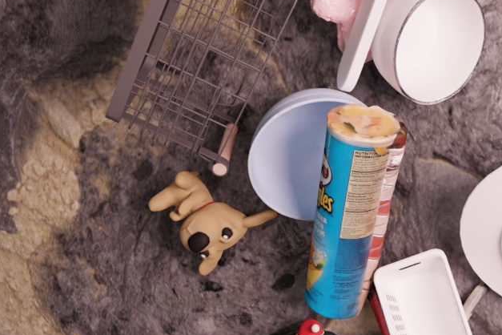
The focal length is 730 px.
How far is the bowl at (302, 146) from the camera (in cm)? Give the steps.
Opposite edges: (331, 88), (278, 213)
Physical size: about 14.4 cm
Size in the image = sqrt((331 - 278)^2 + (213 - 88)^2) = 136 px
Depth = focal length * physical size / size in the image = 730 * 14.4 / 136 = 77.3 cm
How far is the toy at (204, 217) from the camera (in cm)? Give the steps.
Opposite edges: (199, 274), (274, 211)
Physical size: about 11.3 cm
Size in the image = sqrt((274 - 199)^2 + (274 - 211)^2) = 98 px
Depth = focal length * physical size / size in the image = 730 * 11.3 / 98 = 84.2 cm
